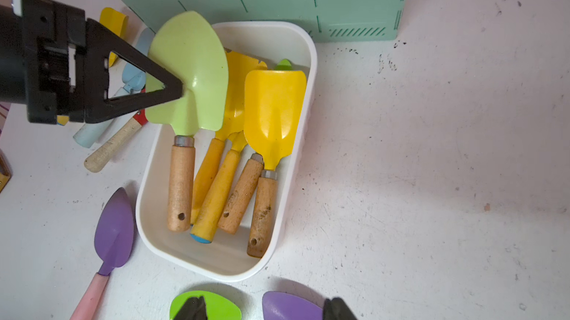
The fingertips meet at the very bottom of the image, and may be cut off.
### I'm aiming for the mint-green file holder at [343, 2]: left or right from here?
Right.

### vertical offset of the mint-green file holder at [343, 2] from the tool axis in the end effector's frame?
Up: 120 mm.

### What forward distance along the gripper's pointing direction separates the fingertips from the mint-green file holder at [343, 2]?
Roughly 235 mm.

